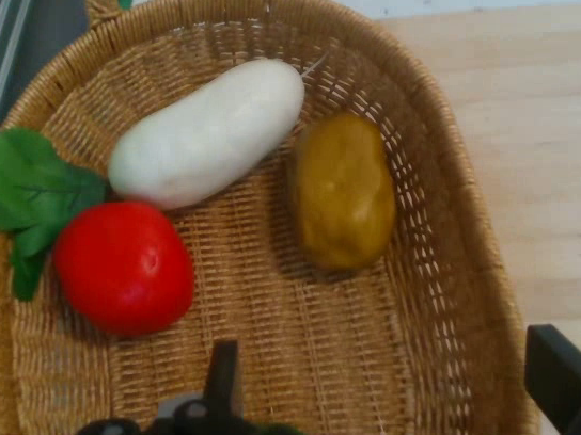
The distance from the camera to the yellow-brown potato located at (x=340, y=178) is 0.350 metres.
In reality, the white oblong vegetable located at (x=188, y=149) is 0.055 metres wide.
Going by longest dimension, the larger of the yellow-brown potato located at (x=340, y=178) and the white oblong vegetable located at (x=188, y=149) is the white oblong vegetable.
